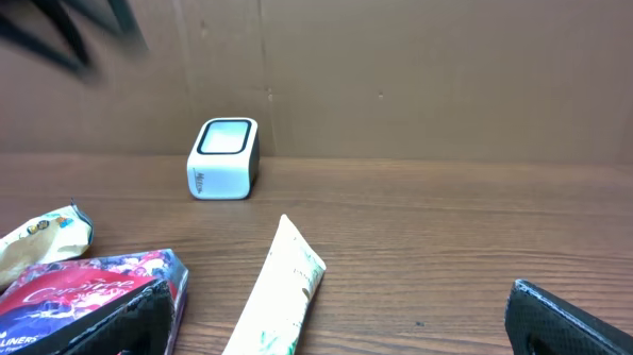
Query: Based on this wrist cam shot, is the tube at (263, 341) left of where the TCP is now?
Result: yes
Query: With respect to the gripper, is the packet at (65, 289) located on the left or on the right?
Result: left
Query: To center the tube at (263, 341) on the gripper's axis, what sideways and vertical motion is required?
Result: left by 53 mm; down by 138 mm
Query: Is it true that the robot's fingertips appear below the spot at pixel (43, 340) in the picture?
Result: no
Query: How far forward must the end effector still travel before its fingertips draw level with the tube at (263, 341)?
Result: 98 mm
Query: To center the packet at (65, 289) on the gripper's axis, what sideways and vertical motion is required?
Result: left by 216 mm; down by 126 mm
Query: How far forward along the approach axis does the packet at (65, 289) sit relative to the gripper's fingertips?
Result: 134 mm
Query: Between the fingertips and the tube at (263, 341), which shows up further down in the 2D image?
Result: the tube at (263, 341)
